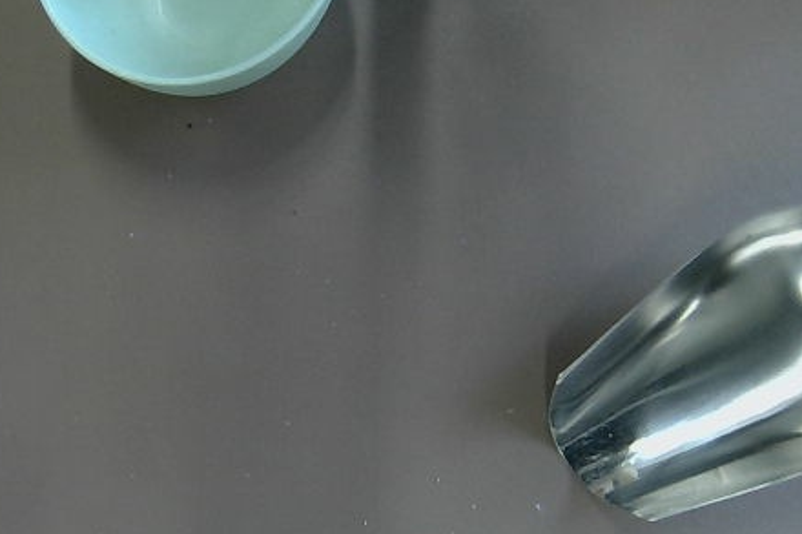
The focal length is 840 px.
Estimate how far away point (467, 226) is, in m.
0.375
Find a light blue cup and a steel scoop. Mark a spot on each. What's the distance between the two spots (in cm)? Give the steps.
Light blue cup: at (194, 19), depth: about 39.2 cm
Steel scoop: at (733, 387), depth: about 33.3 cm
Offset across the image: about 27.9 cm
Depth offset = 39.2 - 33.3 = 5.9 cm
Straight-line distance = sqrt(offset across the image^2 + depth offset^2) = sqrt(27.9^2 + 5.9^2) = 28.5 cm
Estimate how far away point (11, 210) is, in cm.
40.7
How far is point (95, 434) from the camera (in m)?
0.395
